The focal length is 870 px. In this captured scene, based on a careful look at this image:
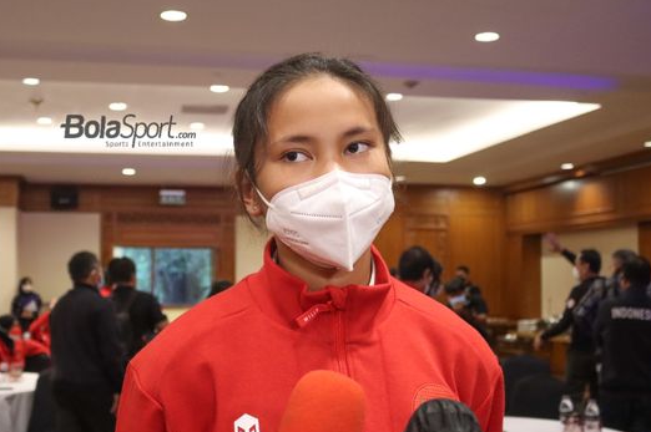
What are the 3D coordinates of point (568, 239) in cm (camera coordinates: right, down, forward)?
(377, 37, 1375)

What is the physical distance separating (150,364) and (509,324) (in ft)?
43.8

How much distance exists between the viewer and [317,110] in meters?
1.11

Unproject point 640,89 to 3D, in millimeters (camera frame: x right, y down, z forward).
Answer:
(2811, -1134, 7974)

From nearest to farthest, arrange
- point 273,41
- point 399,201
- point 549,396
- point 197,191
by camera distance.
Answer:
point 399,201 < point 549,396 < point 273,41 < point 197,191

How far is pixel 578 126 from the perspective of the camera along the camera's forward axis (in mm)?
9827

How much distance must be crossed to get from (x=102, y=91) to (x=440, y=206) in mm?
10520

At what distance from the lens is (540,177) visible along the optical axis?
13655 mm

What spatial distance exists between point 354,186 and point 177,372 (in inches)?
13.0

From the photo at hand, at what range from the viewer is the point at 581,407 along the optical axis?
4.93 m

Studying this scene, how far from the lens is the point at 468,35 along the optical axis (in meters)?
6.29

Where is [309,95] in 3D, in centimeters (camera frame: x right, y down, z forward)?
(-2, -16, 113)

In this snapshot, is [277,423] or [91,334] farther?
[91,334]

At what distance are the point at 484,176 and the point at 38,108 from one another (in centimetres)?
726

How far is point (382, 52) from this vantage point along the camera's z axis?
669cm

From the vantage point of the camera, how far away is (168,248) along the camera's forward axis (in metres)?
14.7

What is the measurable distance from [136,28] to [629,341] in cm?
390

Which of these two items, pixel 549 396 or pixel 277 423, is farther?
pixel 549 396

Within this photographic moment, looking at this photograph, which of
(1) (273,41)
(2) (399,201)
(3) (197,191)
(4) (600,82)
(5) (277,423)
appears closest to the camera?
(5) (277,423)

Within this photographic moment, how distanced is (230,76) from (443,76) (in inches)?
70.8

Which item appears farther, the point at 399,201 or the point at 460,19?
the point at 460,19

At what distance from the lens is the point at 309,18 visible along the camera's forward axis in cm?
579

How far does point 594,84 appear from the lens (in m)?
7.77
